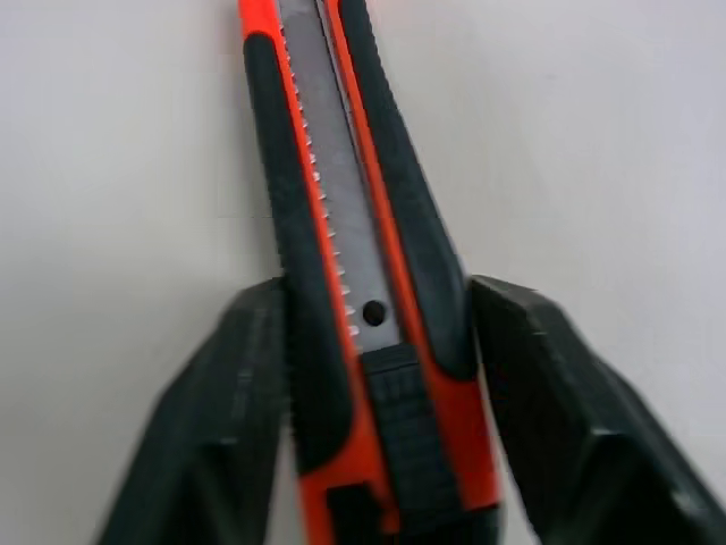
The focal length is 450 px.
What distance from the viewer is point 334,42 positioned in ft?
0.36

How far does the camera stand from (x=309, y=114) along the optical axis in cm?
10.9

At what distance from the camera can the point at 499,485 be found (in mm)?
82

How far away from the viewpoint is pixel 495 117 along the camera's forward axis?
109mm

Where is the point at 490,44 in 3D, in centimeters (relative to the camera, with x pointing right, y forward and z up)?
(3.3, 11.5, 5.9)

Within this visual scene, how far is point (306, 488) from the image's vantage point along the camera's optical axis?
8.0 centimetres

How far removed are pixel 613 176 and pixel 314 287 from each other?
80mm

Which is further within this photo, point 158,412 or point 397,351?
point 397,351

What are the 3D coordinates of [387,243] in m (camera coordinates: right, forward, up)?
(0.005, 0.095, 0.006)

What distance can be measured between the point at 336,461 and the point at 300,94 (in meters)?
0.08

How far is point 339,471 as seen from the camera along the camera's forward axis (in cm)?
8.0

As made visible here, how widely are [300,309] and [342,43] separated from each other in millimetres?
67

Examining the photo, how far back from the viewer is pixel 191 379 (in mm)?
64

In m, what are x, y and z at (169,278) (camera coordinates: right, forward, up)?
(-0.044, 0.101, -0.001)

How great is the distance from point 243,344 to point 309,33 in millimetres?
86

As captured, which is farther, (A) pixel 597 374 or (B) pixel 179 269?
(B) pixel 179 269

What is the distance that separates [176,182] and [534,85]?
0.303ft

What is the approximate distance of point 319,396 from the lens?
0.08 m

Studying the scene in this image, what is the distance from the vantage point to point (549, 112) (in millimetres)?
112

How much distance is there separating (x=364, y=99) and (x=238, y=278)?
2.03 inches

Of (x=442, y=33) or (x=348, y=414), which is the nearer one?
(x=348, y=414)
